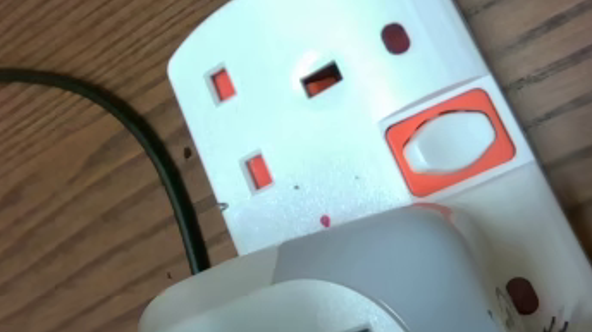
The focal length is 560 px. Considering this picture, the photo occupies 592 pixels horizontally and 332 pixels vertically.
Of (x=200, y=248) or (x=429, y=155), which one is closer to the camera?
(x=429, y=155)

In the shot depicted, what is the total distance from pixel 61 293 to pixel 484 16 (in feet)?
0.51

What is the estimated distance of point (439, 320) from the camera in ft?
0.25

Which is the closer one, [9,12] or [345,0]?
[345,0]

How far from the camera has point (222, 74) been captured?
0.431 feet

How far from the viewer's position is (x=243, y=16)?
0.417 ft

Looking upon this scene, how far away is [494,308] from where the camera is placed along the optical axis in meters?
0.08

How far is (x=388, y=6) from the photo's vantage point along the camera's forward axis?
0.379 feet

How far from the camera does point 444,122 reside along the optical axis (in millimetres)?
111

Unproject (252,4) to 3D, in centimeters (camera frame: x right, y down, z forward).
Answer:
(-1.0, -3.7, 12.6)

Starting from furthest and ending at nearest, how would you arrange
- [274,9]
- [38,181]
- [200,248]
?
1. [38,181]
2. [200,248]
3. [274,9]

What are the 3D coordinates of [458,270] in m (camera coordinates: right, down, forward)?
(0.023, 0.015, 0.080)

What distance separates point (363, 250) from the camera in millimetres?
85

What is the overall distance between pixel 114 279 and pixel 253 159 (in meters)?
0.08

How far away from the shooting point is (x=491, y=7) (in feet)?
0.43

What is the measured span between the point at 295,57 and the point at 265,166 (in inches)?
0.98

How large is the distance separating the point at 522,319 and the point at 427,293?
0.114 ft

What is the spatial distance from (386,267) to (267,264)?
0.02 metres

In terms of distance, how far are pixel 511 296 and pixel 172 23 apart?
120 millimetres

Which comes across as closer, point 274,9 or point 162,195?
point 274,9

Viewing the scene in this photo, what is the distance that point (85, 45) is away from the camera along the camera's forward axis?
0.593 feet

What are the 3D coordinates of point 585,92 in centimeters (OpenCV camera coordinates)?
(6.3, -1.6, 12.3)

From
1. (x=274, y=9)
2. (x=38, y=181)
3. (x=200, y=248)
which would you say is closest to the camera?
(x=274, y=9)
